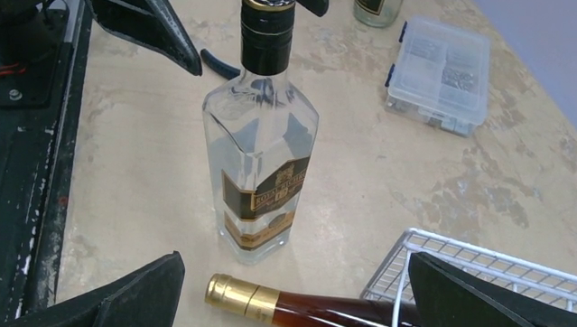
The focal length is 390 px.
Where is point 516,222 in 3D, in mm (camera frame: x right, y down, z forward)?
(281, 73, 469)

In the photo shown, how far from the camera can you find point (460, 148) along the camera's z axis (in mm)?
531

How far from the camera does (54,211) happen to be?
418mm

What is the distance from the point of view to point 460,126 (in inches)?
21.08

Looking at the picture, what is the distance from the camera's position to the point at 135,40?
22.4cm

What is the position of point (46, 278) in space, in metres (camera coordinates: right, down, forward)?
(-0.230, 0.110, 0.377)

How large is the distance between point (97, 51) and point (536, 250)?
25.11 inches

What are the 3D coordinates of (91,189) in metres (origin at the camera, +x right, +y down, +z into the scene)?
(-0.217, 0.029, 0.438)

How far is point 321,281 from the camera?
40.1 cm

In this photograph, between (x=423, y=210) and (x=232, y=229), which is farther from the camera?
(x=423, y=210)

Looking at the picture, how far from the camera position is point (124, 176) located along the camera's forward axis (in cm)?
45.3

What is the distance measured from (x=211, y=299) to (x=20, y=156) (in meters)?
0.289

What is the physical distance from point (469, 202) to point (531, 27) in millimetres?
390

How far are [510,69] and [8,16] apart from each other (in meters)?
0.729

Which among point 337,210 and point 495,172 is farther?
point 495,172

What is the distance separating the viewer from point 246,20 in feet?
0.678

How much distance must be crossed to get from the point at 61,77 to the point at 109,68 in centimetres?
6.1

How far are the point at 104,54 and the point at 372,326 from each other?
20.03 inches

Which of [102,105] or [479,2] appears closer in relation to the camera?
[102,105]

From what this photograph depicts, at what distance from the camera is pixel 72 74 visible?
53.9 centimetres

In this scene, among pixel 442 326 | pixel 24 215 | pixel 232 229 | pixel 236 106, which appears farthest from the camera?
pixel 24 215

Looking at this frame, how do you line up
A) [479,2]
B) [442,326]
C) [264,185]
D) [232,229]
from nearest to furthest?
1. [442,326]
2. [264,185]
3. [232,229]
4. [479,2]

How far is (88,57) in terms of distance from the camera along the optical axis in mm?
562
